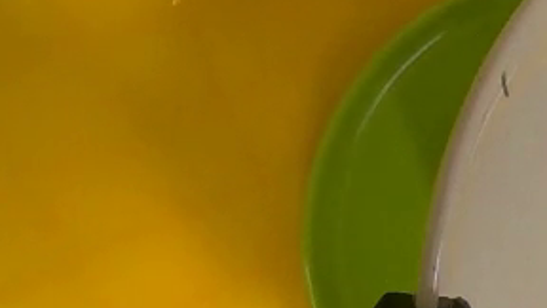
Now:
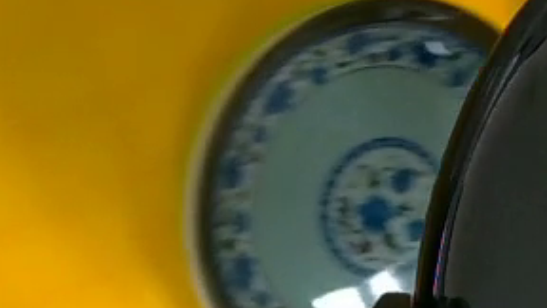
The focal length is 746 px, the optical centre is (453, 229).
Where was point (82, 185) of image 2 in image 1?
[198, 188]
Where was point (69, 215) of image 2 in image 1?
[183, 220]
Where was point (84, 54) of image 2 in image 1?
[203, 41]
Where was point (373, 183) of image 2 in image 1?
hidden
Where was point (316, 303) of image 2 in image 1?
out of view
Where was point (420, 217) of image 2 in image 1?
out of view
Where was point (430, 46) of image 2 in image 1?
out of view
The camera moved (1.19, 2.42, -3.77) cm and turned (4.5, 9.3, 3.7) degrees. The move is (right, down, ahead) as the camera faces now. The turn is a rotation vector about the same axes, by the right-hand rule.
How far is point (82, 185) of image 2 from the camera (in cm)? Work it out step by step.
Same point in image 1: (198, 188)
Lens distortion: small
Corrected for the turn = (198, 188) rotated by (-4.5, -9.3, -3.7) degrees = (53, 268)
Disparity in y = 268 − 185 = 83 px
Pixels from centre = 268 − 229 = 39 px
Depth = (focal length × move down − pixels from centre × move ahead) / disparity = (746 × 2.42 − 39 × (-3.77)) / 83 = (1805.32 − (-147.03)) / 83 = 1952.35 / 83 = 23.5 cm
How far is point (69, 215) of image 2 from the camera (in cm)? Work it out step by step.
Same point in image 1: (183, 220)
Lens distortion: small
Corrected for the turn = (183, 220) rotated by (-4.5, -9.3, -3.7) degrees = (37, 303)
Disparity in y = 303 − 215 = 88 px
Pixels from centre = 303 − 229 = 74 px
Depth = (focal length × move down − pixels from centre × move ahead) / disparity = (746 × 2.42 − 74 × (-3.77)) / 88 = (1805.32 − (-278.98)) / 88 = 2084.3 / 88 = 23.7 cm
